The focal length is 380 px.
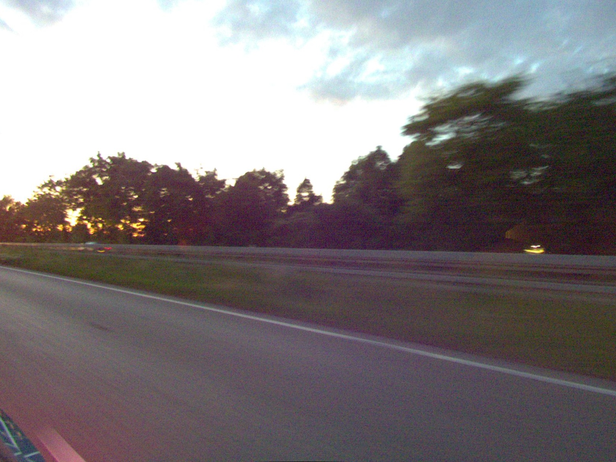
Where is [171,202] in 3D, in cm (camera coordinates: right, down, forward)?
(-1297, -263, 3650)

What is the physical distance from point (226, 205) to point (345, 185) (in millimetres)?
17175

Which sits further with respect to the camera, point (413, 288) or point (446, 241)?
point (446, 241)

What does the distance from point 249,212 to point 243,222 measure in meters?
1.26

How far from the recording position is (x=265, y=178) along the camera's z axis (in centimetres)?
5817

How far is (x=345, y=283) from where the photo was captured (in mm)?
8429

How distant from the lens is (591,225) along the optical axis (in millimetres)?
26285

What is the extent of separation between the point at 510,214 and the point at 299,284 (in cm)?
1331

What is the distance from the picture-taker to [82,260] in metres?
17.8

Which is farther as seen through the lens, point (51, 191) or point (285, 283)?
point (51, 191)

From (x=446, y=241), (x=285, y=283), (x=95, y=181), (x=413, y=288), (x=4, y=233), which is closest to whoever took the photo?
(x=413, y=288)

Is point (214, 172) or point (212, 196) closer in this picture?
point (212, 196)

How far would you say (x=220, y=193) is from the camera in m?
36.2

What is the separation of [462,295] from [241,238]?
26.4 metres

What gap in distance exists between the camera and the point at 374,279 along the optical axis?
7.96 meters

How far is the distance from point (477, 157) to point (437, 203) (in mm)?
4802

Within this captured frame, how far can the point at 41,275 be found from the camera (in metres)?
15.6

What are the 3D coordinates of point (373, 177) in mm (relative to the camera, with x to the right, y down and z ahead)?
(6389, -5076, 37481)

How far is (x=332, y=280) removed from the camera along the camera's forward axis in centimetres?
875

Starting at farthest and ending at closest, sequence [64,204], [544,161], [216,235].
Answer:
[64,204]
[216,235]
[544,161]

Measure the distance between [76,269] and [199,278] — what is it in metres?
7.69

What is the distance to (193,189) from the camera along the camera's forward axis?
35678 mm

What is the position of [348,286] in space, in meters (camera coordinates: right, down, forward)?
(0.83, 1.10, 7.88)
